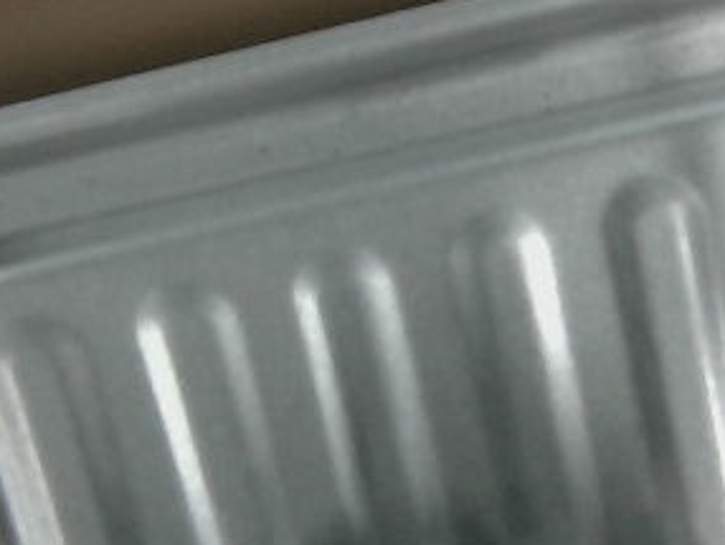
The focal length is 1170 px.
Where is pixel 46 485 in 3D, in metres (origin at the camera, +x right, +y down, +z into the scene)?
(-0.041, 0.028, 0.156)

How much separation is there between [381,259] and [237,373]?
0.024m

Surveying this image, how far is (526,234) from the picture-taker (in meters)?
0.147

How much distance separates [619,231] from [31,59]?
0.077m

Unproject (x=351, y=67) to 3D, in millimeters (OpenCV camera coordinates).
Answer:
(-1, -24, 139)

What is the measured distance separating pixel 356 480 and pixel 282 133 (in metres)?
0.046

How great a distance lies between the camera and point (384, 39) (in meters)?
0.136

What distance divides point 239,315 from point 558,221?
42 mm

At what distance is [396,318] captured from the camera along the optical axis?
15.0 cm

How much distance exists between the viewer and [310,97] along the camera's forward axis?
14.4cm

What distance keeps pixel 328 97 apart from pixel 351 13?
11mm

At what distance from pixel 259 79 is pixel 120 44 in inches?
0.80

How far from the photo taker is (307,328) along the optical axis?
0.495 ft

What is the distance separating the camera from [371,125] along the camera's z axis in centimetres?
14.5

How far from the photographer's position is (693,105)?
143 millimetres

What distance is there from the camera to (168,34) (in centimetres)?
14.6

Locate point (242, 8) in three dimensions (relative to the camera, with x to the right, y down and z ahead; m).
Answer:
(-0.015, -0.033, 0.145)

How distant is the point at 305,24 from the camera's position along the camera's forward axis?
0.145 m
